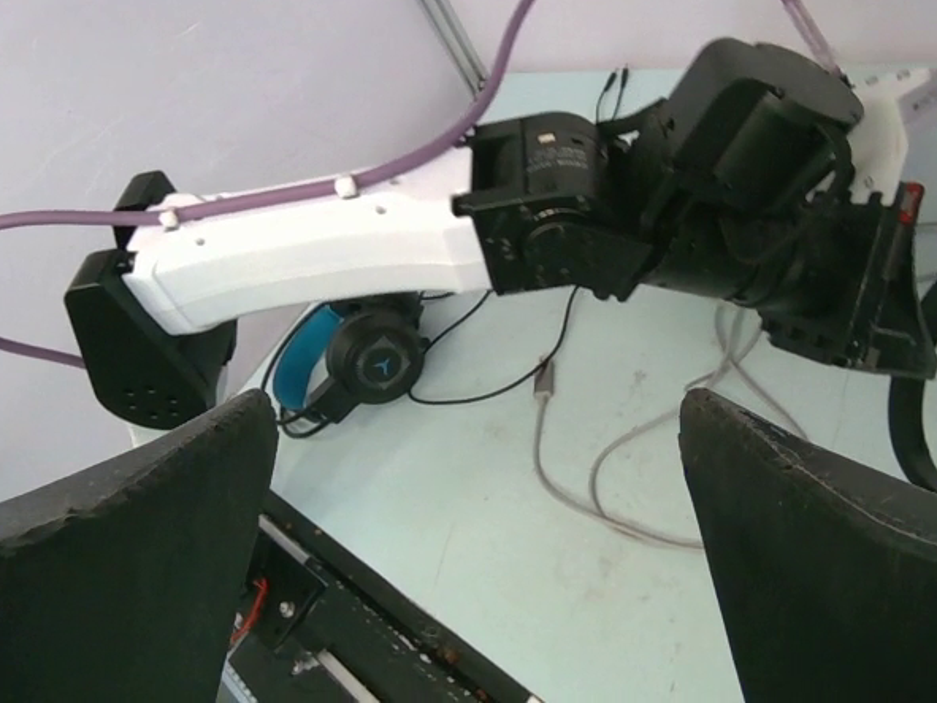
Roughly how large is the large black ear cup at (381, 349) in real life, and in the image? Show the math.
Physical size ~ 9.4 cm
Endpoints: (346, 388), (410, 319)
Size in the image = sqrt((410 - 346)**2 + (388 - 319)**2) = 94 px
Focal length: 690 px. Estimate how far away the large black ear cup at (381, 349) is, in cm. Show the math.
Distance from the camera = focal length * physical size / size in the image = 690 * 9.4 / 94 = 69.0 cm
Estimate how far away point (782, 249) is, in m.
0.332
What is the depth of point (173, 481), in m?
0.100
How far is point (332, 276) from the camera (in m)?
0.333
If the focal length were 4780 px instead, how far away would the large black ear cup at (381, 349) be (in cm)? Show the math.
Distance from the camera = focal length * physical size / size in the image = 4780 * 9.4 / 94 = 478.0 cm
